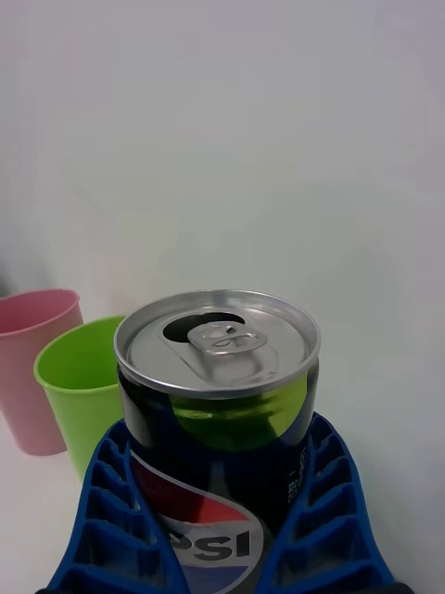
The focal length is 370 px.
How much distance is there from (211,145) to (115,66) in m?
0.187

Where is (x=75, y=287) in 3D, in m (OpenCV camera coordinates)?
(-0.295, -0.026, 0.750)

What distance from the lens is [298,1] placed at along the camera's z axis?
0.259m

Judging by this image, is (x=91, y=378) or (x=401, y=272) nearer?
(x=401, y=272)

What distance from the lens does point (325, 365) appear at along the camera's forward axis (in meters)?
0.340

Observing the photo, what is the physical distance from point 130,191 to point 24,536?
45.8cm

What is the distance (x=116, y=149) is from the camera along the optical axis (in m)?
0.481

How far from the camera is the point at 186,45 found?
343 millimetres

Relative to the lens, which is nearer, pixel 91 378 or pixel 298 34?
pixel 298 34

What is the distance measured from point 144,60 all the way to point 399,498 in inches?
20.04

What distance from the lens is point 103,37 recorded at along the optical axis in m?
0.430

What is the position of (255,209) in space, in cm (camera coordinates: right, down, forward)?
(3.4, -8.5, 34.3)

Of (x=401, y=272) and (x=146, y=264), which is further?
(x=146, y=264)

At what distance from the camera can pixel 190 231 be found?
42.2 centimetres

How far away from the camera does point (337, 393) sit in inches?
13.42

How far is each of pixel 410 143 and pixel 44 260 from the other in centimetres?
80.7

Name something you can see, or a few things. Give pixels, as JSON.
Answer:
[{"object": "can", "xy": [219, 436]}]

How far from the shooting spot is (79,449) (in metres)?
0.391
